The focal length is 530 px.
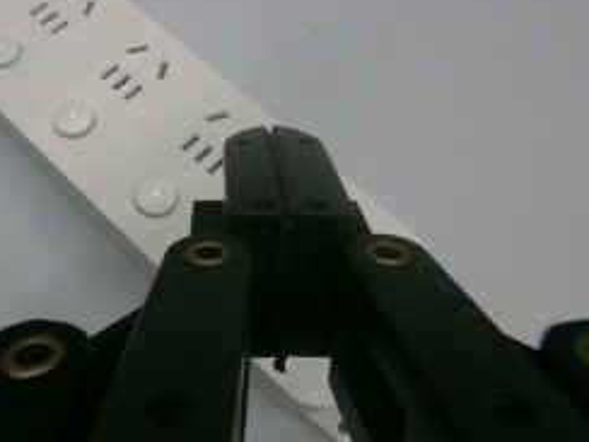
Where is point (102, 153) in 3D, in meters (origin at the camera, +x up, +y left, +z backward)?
(0.024, 0.067, -0.177)

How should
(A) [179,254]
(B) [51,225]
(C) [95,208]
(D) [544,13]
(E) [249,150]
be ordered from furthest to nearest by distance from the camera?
(D) [544,13] > (B) [51,225] > (C) [95,208] > (E) [249,150] > (A) [179,254]

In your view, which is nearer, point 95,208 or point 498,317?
point 95,208

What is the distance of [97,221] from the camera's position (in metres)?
0.186

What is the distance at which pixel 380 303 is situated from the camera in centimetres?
7.0

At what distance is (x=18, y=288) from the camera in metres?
0.184

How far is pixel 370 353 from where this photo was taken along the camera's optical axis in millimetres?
73

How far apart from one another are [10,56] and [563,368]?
0.646ft

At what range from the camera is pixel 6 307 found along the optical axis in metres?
0.181

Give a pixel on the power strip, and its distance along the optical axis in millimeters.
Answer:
[83,112], 179 millimeters

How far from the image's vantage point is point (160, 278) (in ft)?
0.232

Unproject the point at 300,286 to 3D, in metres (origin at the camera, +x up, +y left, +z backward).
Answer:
(-0.011, -0.001, -0.090)

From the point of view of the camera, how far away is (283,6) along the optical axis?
0.249 m

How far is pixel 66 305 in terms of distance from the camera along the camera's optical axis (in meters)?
0.185

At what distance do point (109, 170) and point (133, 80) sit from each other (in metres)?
0.037

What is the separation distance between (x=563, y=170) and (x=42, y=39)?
0.221 metres

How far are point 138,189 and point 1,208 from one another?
6.6 cm

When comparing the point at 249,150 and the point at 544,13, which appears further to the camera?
the point at 544,13
